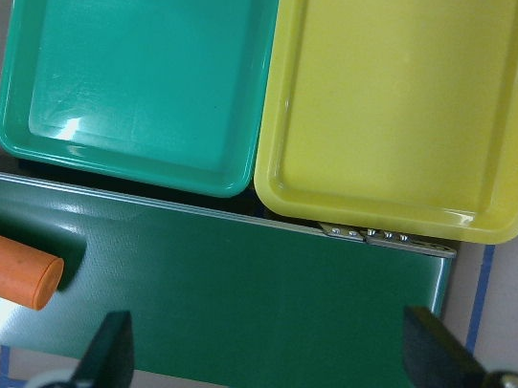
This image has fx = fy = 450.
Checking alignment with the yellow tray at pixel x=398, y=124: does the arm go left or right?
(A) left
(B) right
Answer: (B) right
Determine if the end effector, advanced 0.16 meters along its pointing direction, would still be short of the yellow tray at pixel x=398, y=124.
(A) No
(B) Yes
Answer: (B) Yes
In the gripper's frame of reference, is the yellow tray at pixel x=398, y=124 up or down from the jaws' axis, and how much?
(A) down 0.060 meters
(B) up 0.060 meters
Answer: (B) up 0.060 meters
